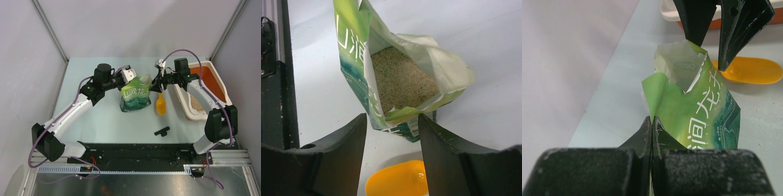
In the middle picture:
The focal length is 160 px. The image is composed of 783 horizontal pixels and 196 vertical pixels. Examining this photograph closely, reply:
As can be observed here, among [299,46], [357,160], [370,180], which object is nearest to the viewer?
[357,160]

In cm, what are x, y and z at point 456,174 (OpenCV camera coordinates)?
(2.5, 3.0, 6.2)

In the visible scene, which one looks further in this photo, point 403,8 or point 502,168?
point 403,8

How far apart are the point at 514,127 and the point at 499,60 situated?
14.6 cm

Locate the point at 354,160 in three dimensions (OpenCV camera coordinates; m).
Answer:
(-0.026, 0.040, 0.105)

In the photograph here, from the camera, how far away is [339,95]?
0.399 metres

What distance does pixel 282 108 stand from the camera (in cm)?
41.8

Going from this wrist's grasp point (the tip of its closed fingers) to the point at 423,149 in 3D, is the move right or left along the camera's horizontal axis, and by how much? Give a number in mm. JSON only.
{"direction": "right", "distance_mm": 25}

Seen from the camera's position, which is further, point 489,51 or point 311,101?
point 311,101

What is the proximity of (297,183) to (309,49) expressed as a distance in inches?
19.52

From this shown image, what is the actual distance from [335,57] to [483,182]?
451mm

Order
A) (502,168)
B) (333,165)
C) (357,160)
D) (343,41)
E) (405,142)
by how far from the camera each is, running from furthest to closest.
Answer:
(405,142) → (343,41) → (357,160) → (333,165) → (502,168)

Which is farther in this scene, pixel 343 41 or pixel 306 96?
pixel 306 96

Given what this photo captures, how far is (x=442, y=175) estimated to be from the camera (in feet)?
0.255

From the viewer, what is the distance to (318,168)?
0.187ft

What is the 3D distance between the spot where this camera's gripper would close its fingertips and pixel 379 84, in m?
0.158

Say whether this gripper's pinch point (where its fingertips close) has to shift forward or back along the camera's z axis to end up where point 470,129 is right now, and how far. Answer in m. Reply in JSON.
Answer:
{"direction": "forward", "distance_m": 0.168}

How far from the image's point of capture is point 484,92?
1.091ft

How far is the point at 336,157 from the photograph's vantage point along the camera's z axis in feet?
0.245

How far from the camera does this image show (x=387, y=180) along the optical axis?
0.304 m

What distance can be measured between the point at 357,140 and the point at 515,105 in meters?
0.336

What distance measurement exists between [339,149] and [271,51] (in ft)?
1.791

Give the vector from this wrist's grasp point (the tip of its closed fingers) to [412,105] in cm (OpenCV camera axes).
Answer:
(3.6, -0.6, 13.9)

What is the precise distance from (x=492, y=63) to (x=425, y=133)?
318mm

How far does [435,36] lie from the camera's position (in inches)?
15.48

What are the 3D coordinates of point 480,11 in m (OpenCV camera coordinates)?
(0.216, -0.217, 0.390)

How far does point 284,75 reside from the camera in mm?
456
